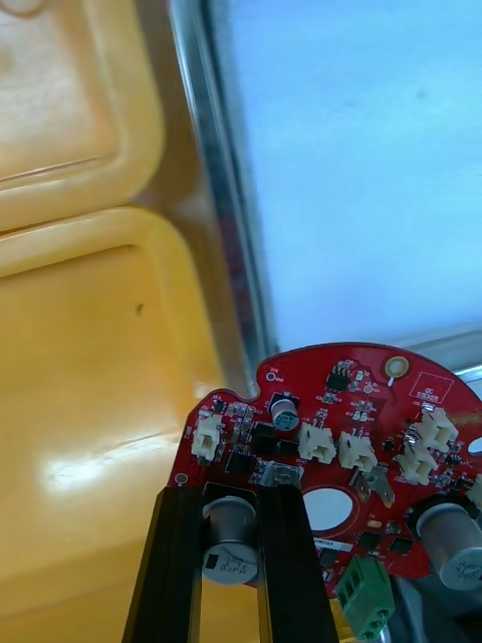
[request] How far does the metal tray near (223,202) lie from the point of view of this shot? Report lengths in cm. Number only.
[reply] 20.8
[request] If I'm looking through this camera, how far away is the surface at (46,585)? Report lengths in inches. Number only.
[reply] 11.8
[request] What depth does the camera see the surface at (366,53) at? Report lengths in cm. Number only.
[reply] 19.9
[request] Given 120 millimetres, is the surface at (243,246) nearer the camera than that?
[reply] no
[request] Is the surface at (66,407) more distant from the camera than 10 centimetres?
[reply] yes
